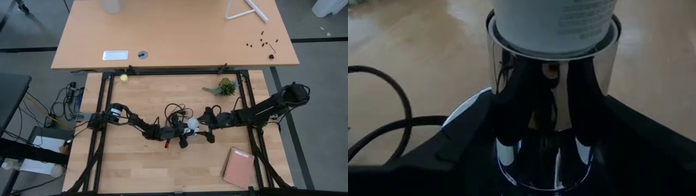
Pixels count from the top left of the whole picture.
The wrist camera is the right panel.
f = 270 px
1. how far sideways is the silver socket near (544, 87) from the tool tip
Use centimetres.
left: 0.3 centimetres
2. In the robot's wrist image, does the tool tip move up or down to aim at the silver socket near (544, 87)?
up
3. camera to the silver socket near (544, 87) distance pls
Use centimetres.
approximately 7.9 centimetres
